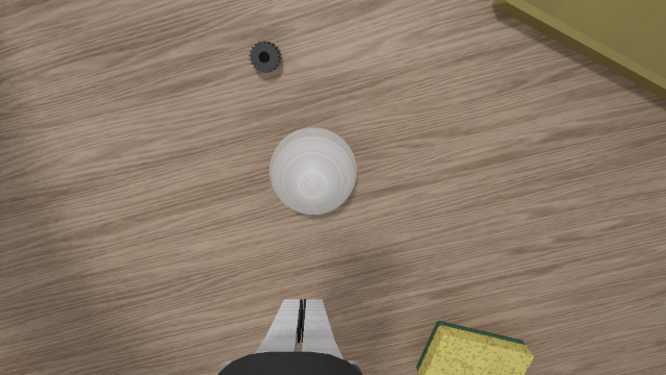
Okay, the gear at x=258, y=57 versus the sponge at x=472, y=352: which one's closer to the camera?
Answer:
The gear.
The ball at x=312, y=171 vs the spot at pixel x=45, y=300: is the first one nearer the camera? (Y/N)
Answer:
Y.
What is the direct line distance between the ball at x=312, y=171 and the sponge at x=472, y=352 (inches)? A rough figure will do.
Answer:
10 inches.
The spot at pixel x=372, y=102 is how far from the camera (inches)? A rough figure will do.
Answer:
13 inches.
From the viewpoint of this shot, is the spot at pixel x=180, y=293 under 9 inches away? (Y/N)
Answer:
N.
What's the straight distance from the spot at pixel x=45, y=300 over to the spot at pixel x=372, y=102 (inches)? A rough figure will do.
Answer:
14 inches.
